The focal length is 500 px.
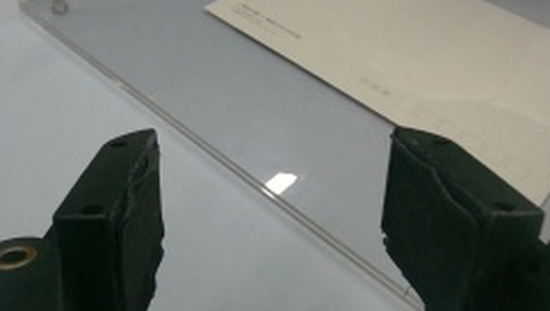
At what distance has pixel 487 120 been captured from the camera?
23.2 cm

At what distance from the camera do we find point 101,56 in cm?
23.4

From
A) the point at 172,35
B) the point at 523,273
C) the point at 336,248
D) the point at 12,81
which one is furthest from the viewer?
the point at 172,35

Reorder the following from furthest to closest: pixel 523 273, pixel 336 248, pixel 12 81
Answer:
1. pixel 12 81
2. pixel 336 248
3. pixel 523 273

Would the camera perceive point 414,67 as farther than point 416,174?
Yes

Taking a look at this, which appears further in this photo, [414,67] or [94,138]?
[414,67]

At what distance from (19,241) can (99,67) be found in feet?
0.546

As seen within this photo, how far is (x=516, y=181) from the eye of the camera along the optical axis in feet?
0.674

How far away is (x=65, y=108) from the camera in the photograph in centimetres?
20.6

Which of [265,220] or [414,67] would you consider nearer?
[265,220]

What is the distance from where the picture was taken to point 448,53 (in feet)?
0.878

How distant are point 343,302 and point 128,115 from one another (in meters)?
0.117

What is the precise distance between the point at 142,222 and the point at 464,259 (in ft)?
0.182

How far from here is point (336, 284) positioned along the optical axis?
161 mm

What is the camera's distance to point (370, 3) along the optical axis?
0.296 m

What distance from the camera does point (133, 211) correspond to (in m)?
0.083

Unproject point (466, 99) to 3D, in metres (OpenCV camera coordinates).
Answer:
(0.090, -0.026, 0.242)

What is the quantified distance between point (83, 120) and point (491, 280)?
17.0 centimetres

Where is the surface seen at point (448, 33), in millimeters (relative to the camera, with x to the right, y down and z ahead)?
(94, -66, 283)

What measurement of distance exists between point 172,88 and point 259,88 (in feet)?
0.129

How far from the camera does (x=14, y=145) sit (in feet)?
0.616

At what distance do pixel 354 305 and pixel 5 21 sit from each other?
8.54 inches

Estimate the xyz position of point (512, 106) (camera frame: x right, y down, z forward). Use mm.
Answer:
(111, -23, 242)
